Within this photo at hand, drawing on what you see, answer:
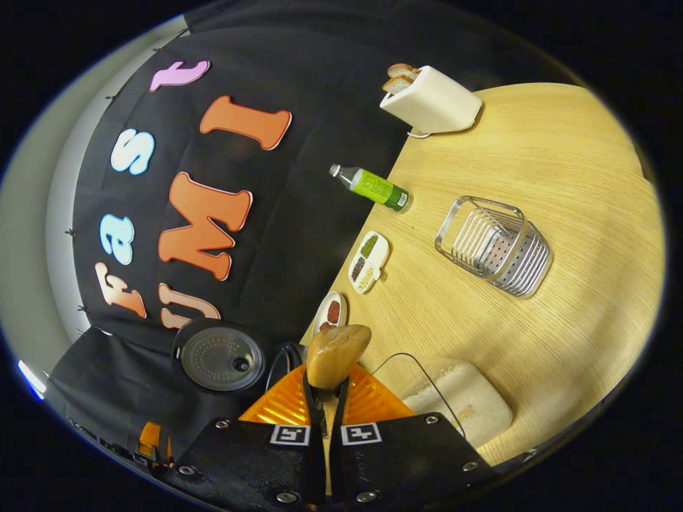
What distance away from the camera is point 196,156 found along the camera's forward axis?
55.8 cm

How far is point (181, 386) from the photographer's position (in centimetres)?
70.7

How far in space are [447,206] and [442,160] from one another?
0.157 meters

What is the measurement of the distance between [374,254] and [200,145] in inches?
26.36

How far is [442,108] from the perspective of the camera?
31.4cm

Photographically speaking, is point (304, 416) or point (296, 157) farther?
point (296, 157)

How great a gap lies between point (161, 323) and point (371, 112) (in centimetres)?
132.7

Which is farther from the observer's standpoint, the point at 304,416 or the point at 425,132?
the point at 425,132

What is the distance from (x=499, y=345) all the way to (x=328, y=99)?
2.663 ft

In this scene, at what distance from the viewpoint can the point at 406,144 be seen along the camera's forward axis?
2.185 ft

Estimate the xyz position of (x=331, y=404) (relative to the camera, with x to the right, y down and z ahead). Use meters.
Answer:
(-0.003, 0.088, 0.095)

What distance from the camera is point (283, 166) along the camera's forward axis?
64.5cm

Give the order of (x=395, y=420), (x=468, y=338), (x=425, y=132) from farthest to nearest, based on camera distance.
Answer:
(x=425, y=132) → (x=468, y=338) → (x=395, y=420)

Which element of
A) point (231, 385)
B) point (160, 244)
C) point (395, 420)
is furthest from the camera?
point (160, 244)

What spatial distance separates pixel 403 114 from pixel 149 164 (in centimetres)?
81.7

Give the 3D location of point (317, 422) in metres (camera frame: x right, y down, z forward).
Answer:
(-0.008, 0.078, 0.070)

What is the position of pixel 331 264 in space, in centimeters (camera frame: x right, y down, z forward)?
(-3.4, 3.7, 82.4)

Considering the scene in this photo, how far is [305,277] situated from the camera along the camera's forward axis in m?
0.824

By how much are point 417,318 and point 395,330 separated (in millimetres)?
62

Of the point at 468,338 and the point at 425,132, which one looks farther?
the point at 425,132

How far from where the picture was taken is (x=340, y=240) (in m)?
0.790

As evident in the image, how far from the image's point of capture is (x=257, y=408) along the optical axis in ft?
0.246

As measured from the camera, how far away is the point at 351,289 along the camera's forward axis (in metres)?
0.671
